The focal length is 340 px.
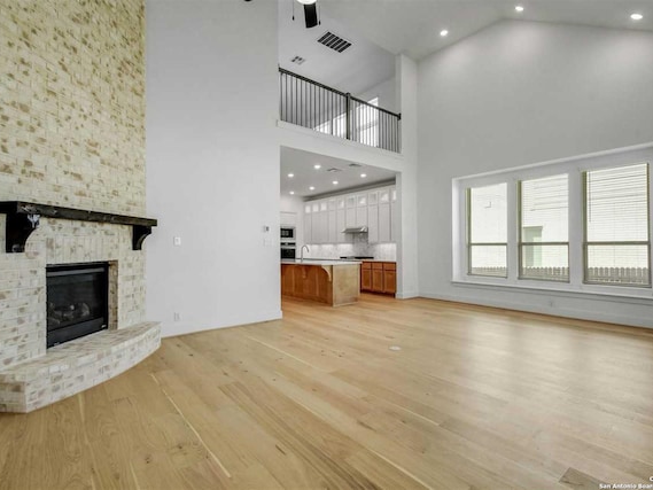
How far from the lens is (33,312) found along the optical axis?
2683 millimetres

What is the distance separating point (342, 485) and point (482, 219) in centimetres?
615

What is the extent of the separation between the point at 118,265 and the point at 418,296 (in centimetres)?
583

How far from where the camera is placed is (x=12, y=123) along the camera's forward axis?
259cm

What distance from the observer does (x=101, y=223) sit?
10.9 ft

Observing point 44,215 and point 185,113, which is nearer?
point 44,215

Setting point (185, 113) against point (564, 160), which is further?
point (564, 160)

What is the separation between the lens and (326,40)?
23.7 ft

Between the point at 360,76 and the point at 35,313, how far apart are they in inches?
331

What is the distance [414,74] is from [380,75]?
1.26 meters

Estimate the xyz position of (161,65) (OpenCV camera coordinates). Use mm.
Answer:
(-2048, -2221, 4221)

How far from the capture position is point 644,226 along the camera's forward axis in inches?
187

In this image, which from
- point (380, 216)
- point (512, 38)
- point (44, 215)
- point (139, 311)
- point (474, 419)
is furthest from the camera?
point (380, 216)

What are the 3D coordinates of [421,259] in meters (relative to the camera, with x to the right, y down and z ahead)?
(2.13, 0.33, 7.51)

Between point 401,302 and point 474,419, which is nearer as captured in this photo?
point 474,419

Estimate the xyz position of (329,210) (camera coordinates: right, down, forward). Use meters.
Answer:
(0.11, -1.06, 10.45)

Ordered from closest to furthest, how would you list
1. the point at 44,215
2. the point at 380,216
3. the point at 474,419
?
the point at 474,419 < the point at 44,215 < the point at 380,216

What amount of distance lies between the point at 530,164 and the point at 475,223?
4.91 feet

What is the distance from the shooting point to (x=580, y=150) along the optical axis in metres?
5.14

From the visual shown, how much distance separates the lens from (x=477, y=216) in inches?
266

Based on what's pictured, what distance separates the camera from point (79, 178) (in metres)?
3.18

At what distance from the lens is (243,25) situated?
4.97 m

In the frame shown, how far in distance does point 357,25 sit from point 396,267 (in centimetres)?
499
